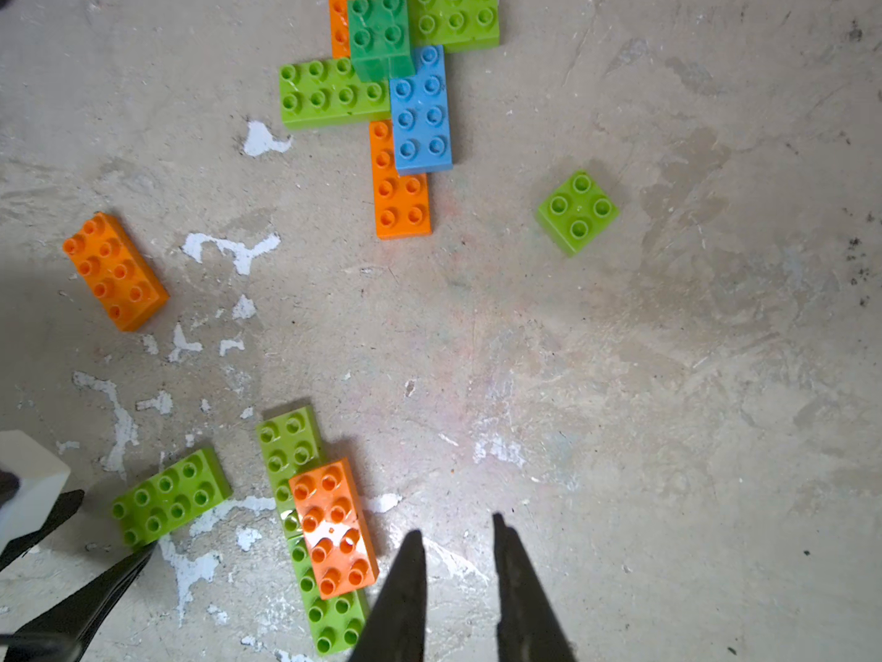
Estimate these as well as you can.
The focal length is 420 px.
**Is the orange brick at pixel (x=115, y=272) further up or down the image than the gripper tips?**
Up.

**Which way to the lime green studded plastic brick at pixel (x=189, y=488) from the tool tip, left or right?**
Left.

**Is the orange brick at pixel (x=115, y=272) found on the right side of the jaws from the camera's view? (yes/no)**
No.

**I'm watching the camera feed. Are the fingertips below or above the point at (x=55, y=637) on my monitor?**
Above.

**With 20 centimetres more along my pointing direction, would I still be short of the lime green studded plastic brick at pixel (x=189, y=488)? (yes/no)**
No.

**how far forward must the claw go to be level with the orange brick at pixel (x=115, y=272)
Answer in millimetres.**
168 millimetres.

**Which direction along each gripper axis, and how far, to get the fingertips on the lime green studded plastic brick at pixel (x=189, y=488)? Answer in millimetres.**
158 millimetres to the left, 106 millimetres down, 113 millimetres forward.

